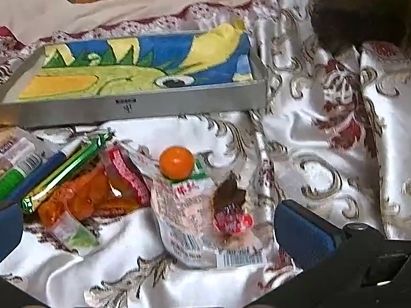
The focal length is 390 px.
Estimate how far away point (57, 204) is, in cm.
29.0
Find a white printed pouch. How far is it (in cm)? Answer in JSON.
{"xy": [186, 213], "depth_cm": 31.7}
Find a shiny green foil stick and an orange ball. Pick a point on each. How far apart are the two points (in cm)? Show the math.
Shiny green foil stick: pixel (66, 173), depth ≈ 33.0 cm
Orange ball: pixel (176, 160), depth ≈ 36.3 cm
Offset across the image ≈ 9.7 cm
Depth offset = 36.3 − 33.0 = 3.3 cm
Straight-line distance = √(offset across the image² + depth offset²) = √(9.7² + 3.3²) = 10.2 cm
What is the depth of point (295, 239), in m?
0.107
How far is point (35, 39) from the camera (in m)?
0.741
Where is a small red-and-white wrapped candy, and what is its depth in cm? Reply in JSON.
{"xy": [232, 216], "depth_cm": 28.6}
